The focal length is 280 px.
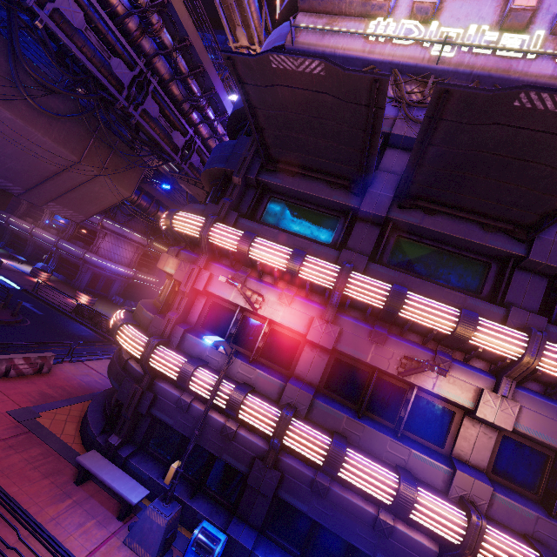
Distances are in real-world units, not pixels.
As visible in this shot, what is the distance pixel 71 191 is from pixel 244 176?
1497 cm

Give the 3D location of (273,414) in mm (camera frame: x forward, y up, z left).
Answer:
(8086, -3955, 139)

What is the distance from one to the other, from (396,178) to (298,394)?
7.77 meters

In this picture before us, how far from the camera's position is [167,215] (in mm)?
10859

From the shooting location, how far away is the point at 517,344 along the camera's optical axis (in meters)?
7.07

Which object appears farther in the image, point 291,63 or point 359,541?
point 359,541

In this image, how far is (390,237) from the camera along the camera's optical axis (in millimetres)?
9680

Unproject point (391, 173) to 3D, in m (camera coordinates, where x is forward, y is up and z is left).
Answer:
(10.02, 3.77, -4.05)

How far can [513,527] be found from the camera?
7.01 metres

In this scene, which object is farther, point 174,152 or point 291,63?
point 174,152

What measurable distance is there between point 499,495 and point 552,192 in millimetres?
7752

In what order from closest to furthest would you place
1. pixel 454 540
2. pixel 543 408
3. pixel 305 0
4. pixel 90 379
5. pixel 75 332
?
pixel 454 540, pixel 543 408, pixel 305 0, pixel 90 379, pixel 75 332

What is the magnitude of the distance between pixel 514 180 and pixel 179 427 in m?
12.1

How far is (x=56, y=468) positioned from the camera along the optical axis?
8.89 m

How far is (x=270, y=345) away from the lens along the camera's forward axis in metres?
10.0

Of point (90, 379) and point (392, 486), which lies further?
point (90, 379)

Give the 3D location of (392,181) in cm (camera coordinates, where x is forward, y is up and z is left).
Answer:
(938, 327, -383)

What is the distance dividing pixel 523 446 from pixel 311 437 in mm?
6012

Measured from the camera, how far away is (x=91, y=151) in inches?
679

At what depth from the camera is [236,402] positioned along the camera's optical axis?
8258mm

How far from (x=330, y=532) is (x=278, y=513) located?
166 cm

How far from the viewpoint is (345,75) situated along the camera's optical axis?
5973 mm

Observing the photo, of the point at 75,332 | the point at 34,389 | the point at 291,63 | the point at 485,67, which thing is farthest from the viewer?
the point at 75,332
